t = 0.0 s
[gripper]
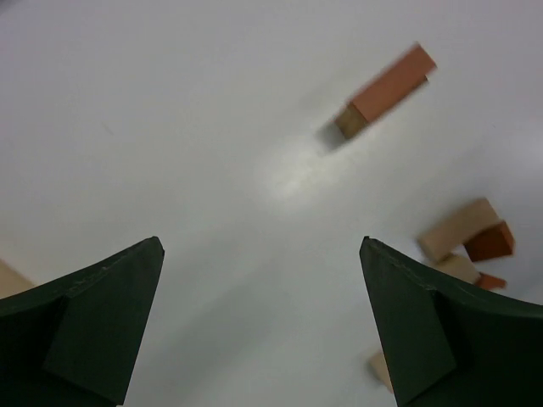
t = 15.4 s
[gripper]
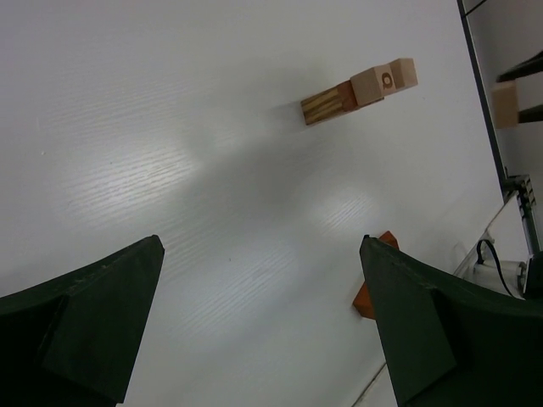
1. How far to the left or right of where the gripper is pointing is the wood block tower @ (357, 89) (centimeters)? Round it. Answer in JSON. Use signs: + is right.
{"right_cm": 9}
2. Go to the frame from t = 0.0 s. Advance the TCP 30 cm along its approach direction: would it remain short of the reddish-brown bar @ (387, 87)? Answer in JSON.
{"estimate": false}
